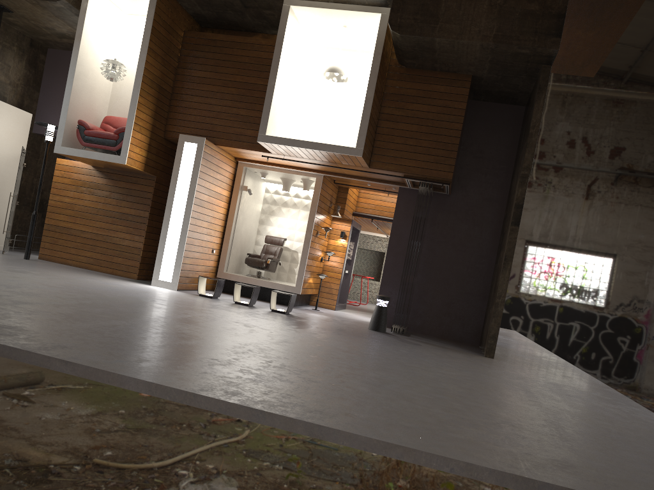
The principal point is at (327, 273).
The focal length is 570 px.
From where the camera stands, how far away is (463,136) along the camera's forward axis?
1198 centimetres

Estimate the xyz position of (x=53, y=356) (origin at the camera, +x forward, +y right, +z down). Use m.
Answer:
(4.09, -1.97, 0.60)

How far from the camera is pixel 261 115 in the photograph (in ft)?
37.6

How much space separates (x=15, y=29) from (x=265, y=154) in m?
6.84

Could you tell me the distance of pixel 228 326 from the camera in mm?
7464

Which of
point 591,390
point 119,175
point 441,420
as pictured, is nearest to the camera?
point 441,420

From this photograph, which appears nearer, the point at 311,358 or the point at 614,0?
the point at 311,358

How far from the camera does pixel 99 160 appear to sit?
10.9 m

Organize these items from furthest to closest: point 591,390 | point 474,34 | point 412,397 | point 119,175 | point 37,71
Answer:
point 37,71 → point 119,175 → point 474,34 → point 591,390 → point 412,397

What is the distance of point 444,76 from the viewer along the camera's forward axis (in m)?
10.7

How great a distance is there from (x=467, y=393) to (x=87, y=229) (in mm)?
9479

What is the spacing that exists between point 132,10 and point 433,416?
11229mm

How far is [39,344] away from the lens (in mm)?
4386

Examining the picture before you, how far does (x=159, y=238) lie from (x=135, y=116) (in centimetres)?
237

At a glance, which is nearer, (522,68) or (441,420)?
(441,420)

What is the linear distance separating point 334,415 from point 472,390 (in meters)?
2.62

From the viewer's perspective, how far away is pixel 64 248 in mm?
12324

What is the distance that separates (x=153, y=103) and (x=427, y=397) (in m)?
8.81

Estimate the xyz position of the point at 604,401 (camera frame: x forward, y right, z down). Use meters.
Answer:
(7.16, 3.51, 1.63)

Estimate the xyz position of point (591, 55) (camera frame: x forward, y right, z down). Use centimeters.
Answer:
(1417, 663, -547)

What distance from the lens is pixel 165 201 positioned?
491 inches

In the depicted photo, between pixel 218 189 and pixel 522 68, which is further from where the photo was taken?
pixel 218 189

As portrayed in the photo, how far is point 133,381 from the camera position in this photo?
12.9 ft
